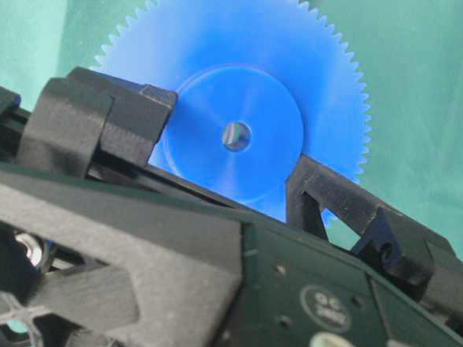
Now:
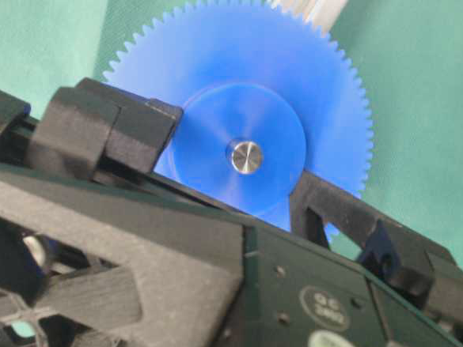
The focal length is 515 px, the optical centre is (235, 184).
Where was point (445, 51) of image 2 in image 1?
[394, 50]
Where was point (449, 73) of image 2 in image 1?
[398, 69]
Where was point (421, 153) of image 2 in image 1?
[377, 140]
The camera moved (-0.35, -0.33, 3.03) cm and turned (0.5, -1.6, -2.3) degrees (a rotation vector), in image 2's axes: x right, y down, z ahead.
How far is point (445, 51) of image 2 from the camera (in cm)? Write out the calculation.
Same point in image 1: (394, 50)
Lens distortion: small
Without the rotation = (394, 50) rotated by (-0.5, 1.6, 2.3) degrees = (415, 60)
Shift in x = 415 - 445 = -30 px
Pixels from centre = 415 - 235 = 180 px
Depth = (focal length * move right - pixels from centre * move ahead) / shift = (515 * (-0.35) - 180 * 3.03) / (-30) = (-180.25 - 545.4) / (-30) = -725.65 / (-30) = 24.2 cm
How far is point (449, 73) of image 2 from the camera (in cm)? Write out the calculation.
Same point in image 1: (398, 69)
Lens distortion: small
Without the rotation = (398, 69) rotated by (-0.5, 1.6, 2.3) degrees = (418, 80)
Shift in x = 418 - 449 = -31 px
Pixels from centre = 418 - 235 = 183 px
Depth = (focal length * move right - pixels from centre * move ahead) / shift = (515 * (-0.35) - 183 * 3.03) / (-31) = (-180.25 - 554.49) / (-31) = -734.74 / (-31) = 23.7 cm
